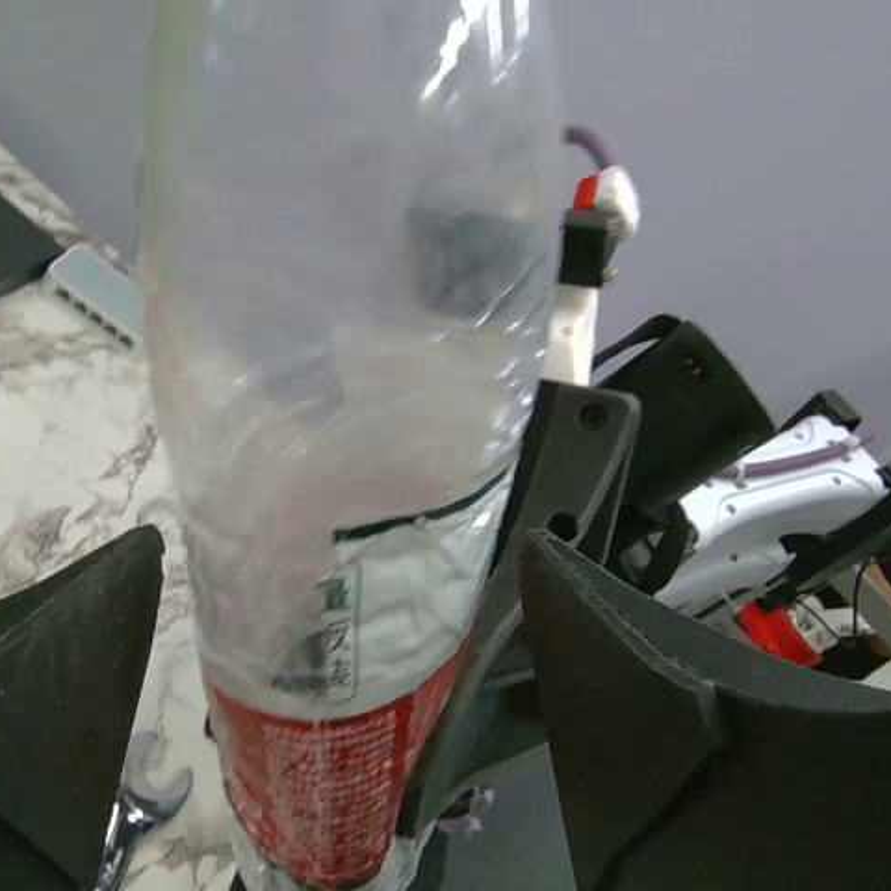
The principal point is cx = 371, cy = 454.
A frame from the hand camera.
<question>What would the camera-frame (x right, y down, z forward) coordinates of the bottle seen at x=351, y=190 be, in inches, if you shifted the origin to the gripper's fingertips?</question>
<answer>0.2, -2.0, -2.4</answer>
